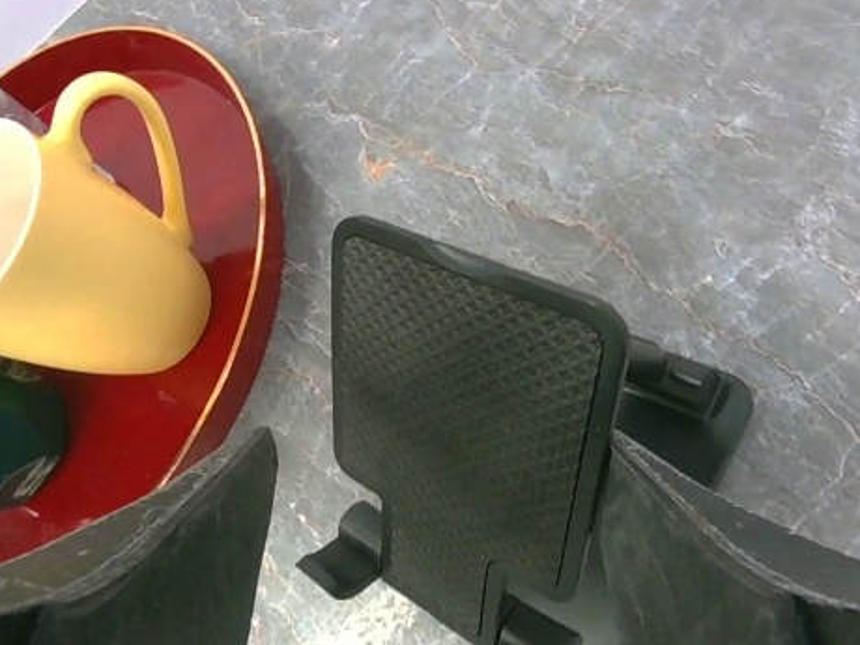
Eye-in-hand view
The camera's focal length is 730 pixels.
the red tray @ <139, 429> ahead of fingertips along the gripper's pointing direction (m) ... 0.105
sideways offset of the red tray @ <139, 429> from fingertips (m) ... 0.134 left
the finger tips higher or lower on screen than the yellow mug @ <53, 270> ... lower
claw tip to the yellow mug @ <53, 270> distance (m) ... 0.170
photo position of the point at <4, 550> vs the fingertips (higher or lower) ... lower
